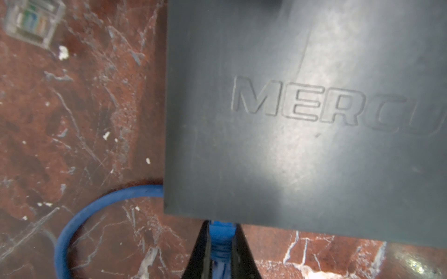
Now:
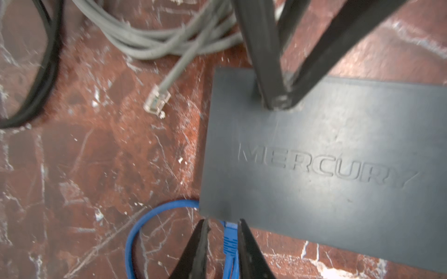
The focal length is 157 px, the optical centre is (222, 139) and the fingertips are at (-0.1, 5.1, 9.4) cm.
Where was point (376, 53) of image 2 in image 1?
out of view
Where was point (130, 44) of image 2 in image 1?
out of view
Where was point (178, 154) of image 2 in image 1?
[101, 125]
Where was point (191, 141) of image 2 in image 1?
[122, 103]
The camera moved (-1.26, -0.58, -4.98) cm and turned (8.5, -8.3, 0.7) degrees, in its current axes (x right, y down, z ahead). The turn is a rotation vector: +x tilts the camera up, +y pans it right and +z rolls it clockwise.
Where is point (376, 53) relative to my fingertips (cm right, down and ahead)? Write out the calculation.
In image 1: out of view, so can't triangulate
Depth by eye ≈ 11.2 cm
Right of the camera ≈ 11.0 cm
Down from the camera ≈ -5.7 cm
From the fingertips = (right, down, depth) - fingertips = (11.0, -5.7, 11.2) - (-0.1, 5.1, 9.4) = (11.1, -10.8, 1.8) cm
Between the fingers? no
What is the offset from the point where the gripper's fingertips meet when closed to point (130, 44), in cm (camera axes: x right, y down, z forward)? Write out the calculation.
In image 1: out of view, so can't triangulate
Depth by eye ≈ 13.2 cm
Right of the camera ≈ -7.8 cm
Down from the camera ≈ -7.5 cm
From the fingertips = (right, down, depth) - fingertips = (-7.8, -7.5, 13.2) - (-0.1, 5.1, 9.4) = (-7.7, -12.6, 3.8) cm
Between the fingers? no
